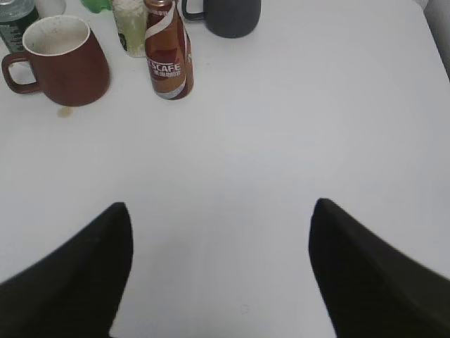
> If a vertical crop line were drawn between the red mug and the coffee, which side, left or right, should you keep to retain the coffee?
right
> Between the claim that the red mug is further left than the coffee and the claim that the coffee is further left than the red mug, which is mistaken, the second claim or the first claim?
the second claim
